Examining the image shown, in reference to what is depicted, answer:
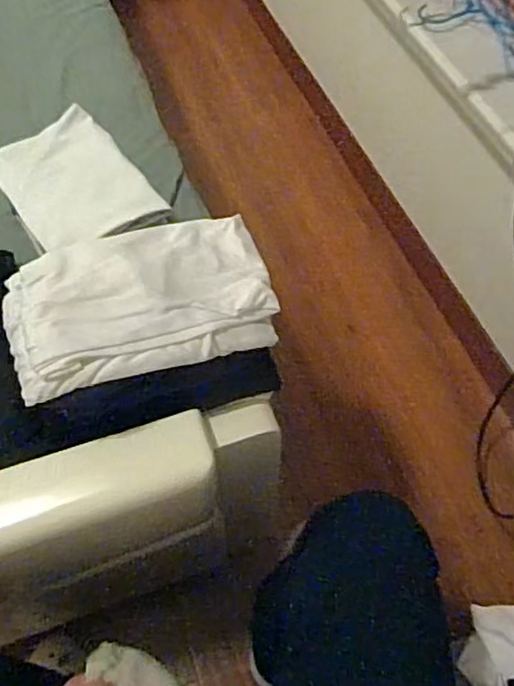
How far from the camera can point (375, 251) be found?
4.534ft

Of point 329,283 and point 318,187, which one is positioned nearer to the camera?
point 329,283

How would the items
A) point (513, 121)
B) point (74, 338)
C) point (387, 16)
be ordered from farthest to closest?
point (387, 16) → point (513, 121) → point (74, 338)

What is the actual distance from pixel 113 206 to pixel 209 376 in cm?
24.5

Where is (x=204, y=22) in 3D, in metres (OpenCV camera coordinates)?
(-0.177, -1.068, 1.962)

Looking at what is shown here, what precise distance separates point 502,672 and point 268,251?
0.943 meters

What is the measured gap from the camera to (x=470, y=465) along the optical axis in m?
1.080

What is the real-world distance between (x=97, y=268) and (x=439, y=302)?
0.867 meters

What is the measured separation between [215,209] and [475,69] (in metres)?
0.678

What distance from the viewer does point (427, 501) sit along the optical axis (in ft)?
3.545

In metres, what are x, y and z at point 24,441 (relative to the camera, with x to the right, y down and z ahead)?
(-0.243, 0.102, 0.623)

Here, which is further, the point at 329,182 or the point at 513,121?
the point at 329,182

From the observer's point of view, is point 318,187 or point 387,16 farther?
point 318,187

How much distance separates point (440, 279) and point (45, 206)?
88.7cm

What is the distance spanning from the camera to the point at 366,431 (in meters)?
1.177

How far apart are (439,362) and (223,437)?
0.689 m

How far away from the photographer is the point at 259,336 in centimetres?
61.8

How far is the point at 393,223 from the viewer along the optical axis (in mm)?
1425

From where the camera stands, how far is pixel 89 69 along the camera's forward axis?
1050 millimetres

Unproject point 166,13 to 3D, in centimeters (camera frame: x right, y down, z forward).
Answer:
(-30.6, -111.4, 198.5)

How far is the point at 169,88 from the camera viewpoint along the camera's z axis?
177.2 cm

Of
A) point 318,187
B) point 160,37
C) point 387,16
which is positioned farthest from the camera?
point 160,37

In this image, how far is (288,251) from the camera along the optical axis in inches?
54.48
